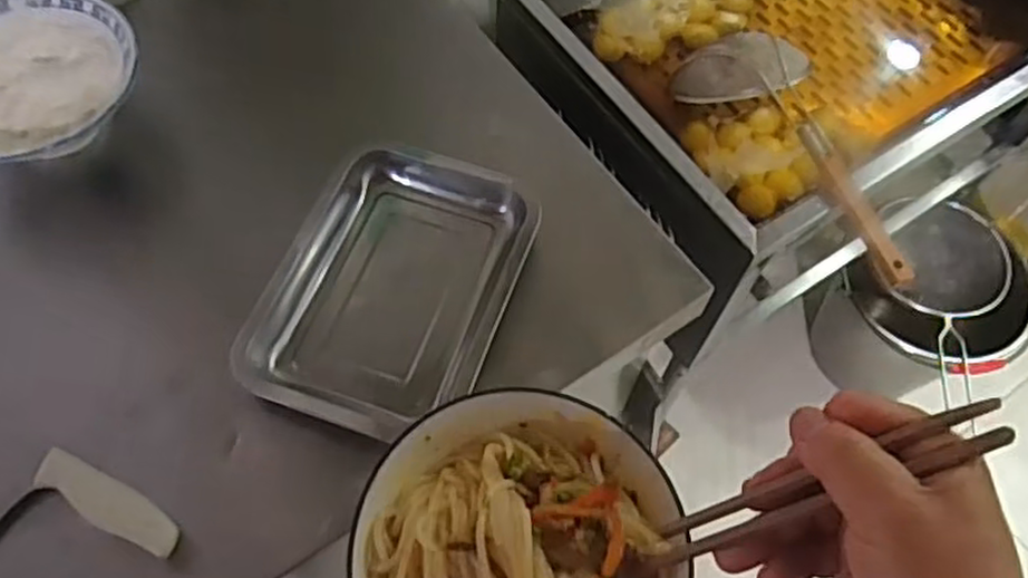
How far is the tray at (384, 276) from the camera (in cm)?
66.7
